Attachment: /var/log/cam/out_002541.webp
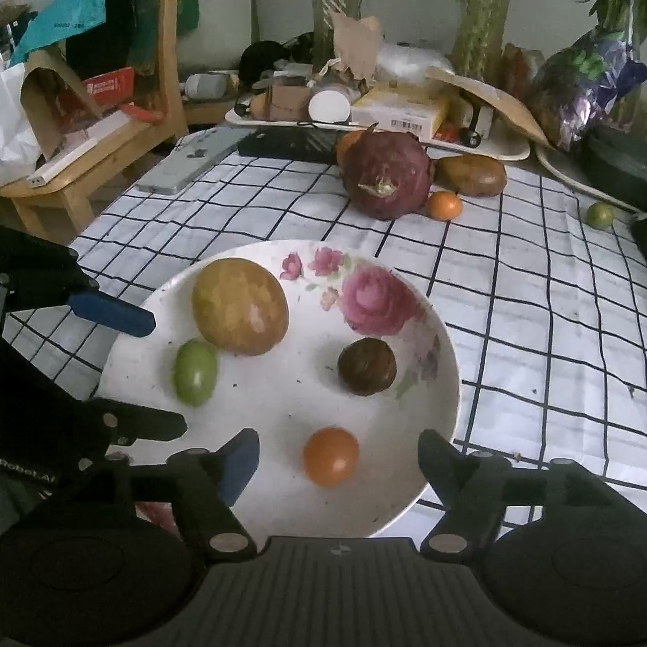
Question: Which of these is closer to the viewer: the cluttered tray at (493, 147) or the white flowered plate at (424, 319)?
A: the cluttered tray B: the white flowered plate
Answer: B

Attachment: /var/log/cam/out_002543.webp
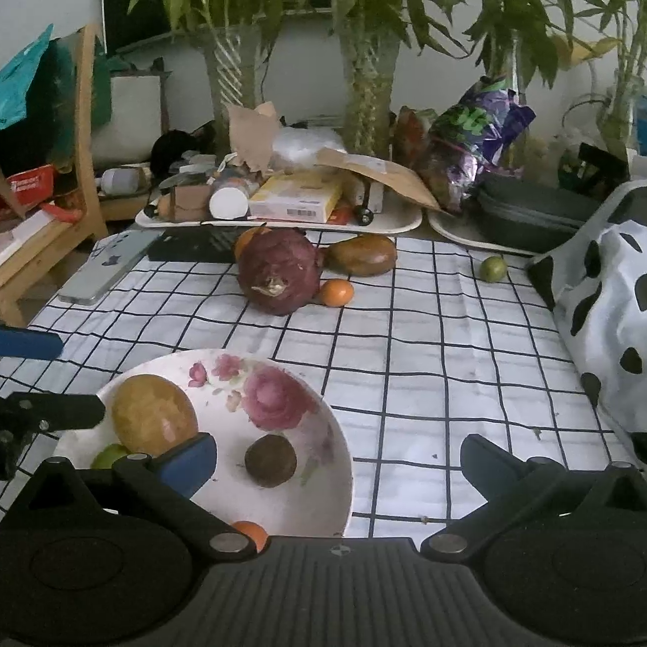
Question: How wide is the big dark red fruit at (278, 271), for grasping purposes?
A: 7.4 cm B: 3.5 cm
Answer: A

